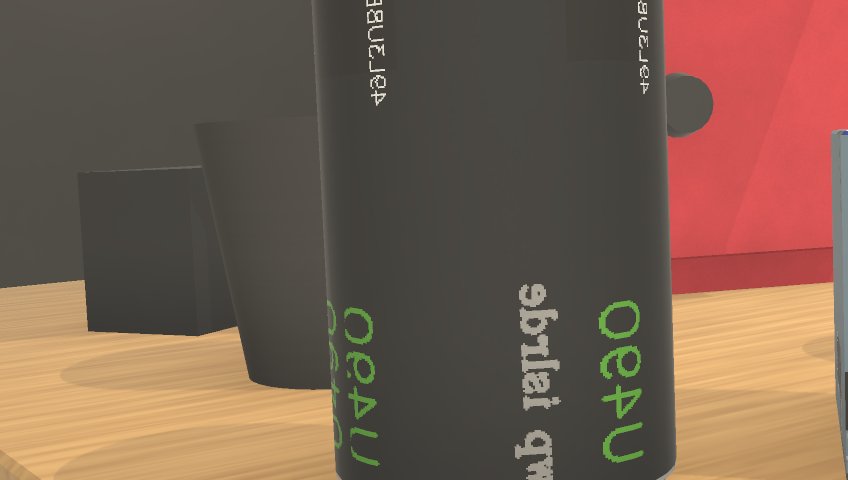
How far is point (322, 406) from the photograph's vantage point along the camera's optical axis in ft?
1.147

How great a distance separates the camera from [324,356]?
371 mm

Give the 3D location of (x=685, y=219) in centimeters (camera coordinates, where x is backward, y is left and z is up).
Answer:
(-54.2, -11.7, 0.9)

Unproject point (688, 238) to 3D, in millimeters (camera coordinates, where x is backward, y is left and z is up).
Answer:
(-543, -119, 1)

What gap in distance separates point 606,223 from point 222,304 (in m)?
0.304

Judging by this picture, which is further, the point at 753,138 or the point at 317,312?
the point at 753,138

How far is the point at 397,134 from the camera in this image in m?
0.229

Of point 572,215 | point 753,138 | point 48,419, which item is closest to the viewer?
point 572,215

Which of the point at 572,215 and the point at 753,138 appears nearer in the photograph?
the point at 572,215

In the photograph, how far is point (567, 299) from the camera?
228 mm

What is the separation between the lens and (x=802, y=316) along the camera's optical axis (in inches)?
18.72

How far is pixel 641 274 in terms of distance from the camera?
0.778 ft

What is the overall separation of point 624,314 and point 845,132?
0.060m

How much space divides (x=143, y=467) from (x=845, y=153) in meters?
0.175

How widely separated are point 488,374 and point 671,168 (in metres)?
0.332

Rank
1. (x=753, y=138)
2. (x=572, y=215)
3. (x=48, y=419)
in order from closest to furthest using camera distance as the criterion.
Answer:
(x=572, y=215), (x=48, y=419), (x=753, y=138)

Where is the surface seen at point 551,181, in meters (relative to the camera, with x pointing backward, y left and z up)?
(-0.225, -0.024, 0.011)

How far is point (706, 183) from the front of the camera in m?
0.543

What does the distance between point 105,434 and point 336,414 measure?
0.100m

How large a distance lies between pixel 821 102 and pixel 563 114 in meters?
0.366

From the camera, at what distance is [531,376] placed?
227mm

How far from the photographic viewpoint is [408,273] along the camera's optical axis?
23.0cm

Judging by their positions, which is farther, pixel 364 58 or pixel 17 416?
pixel 17 416
